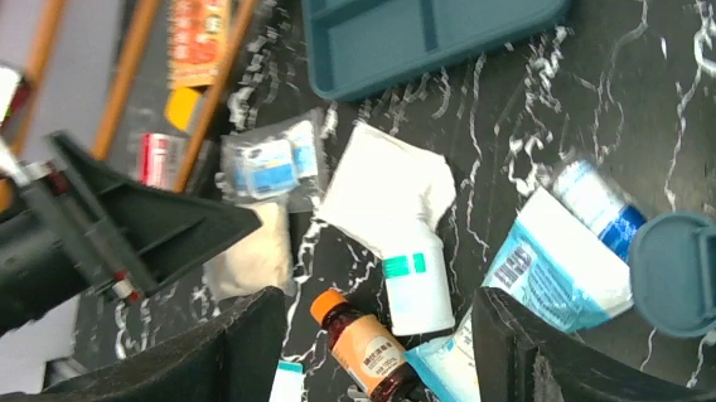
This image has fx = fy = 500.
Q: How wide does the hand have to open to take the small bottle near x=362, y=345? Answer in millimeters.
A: Roughly 41 mm
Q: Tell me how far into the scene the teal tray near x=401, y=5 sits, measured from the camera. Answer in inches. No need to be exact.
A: Roughly 16 in
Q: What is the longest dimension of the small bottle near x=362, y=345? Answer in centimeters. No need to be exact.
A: Roughly 10 cm
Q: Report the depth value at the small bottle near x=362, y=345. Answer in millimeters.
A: Roughly 360 mm
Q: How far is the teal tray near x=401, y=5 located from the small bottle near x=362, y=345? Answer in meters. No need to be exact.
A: Roughly 0.27 m
